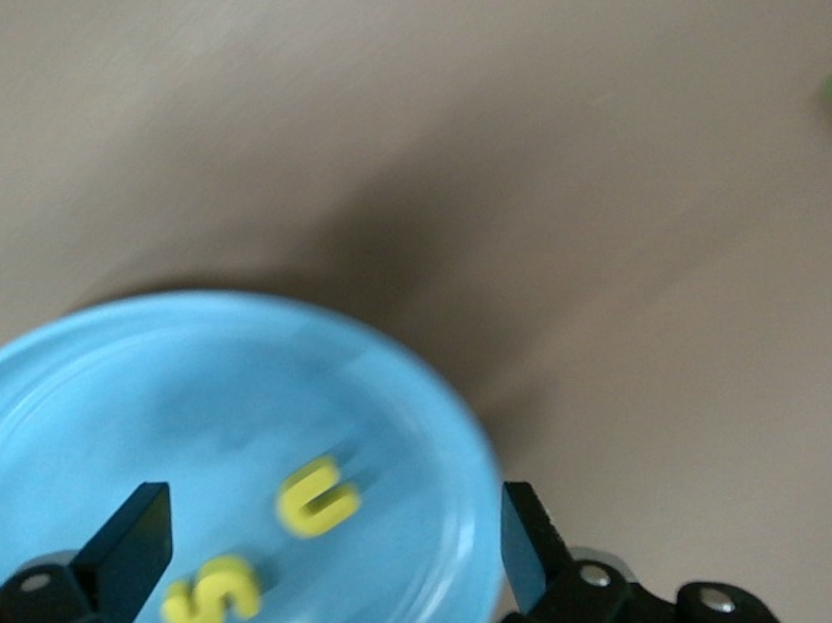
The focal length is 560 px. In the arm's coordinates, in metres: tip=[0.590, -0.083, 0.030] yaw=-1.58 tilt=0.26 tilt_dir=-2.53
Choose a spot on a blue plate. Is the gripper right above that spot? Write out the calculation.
Blue plate: pixel (80, 405)
Going straight down, the gripper lands at: (330, 442)
Offset right in the image ~ -0.077 m
Offset up in the image ~ 0.021 m
Image right, in the arm's axes = (cos(yaw), sin(yaw)) = (cos(-1.58), sin(-1.58)) = (-0.009, -1.000)
Image up, in the arm's axes = (-sin(yaw), cos(yaw)) = (1.000, -0.009)
Move = offset right * image right + offset up * image up = -0.077 * (-0.009, -1.000) + 0.021 * (1.000, -0.009) = (0.022, 0.077) m
Goal = tip + move = (0.590, -0.083) + (0.022, 0.077) = (0.612, -0.006) m
Length of the move = sqrt(0.022**2 + 0.077**2) = 0.080 m
Lined up (within 0.02 m)? 0.080 >= 0.02, so no
